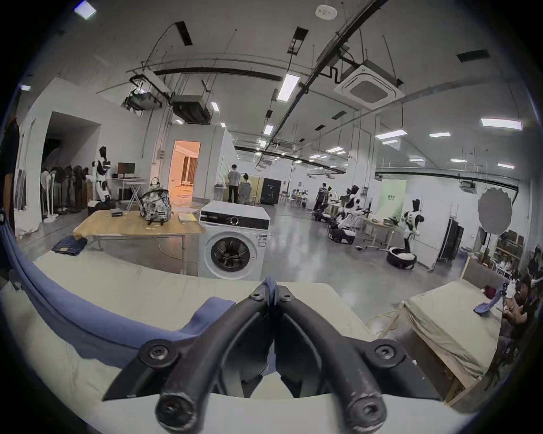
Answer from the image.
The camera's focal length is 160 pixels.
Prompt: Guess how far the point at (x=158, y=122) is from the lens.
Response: 13.9 feet

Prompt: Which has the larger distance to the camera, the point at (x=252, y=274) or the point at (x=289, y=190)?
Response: the point at (x=289, y=190)

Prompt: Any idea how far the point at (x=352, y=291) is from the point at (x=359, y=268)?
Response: 3.0 feet

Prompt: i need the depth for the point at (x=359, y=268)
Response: 8.6 feet

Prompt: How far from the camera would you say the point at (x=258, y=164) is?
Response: 25.4 feet

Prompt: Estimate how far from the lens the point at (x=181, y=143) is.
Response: 17.8 feet

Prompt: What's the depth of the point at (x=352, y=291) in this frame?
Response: 6.2 feet

